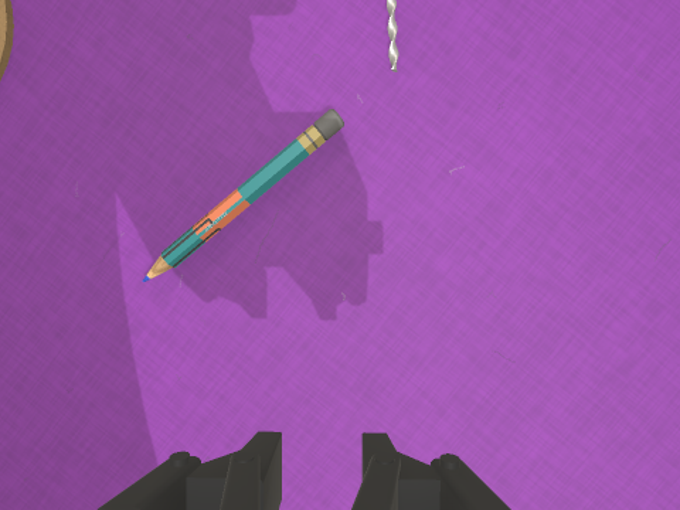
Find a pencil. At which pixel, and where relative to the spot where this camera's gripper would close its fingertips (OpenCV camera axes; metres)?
(248, 193), offset (-0.034, -0.086, 0.067)

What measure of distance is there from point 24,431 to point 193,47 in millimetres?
192

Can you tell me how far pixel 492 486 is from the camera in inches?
7.83

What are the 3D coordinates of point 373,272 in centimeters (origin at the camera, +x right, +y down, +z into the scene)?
(1.5, 0.8, 20.0)

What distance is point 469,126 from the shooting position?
0.20 metres

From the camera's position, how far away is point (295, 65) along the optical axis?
200mm

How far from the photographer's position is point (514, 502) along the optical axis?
0.20 m

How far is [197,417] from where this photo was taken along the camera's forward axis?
20.7 cm

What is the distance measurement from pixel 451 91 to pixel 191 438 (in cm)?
19.4

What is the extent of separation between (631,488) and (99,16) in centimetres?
31.5

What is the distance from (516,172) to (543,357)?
0.08m

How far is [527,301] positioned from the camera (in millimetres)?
195

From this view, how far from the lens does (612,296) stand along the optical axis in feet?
0.63

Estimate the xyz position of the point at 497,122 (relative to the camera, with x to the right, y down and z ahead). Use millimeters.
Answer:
(69, -58, 194)

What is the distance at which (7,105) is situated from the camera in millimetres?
209
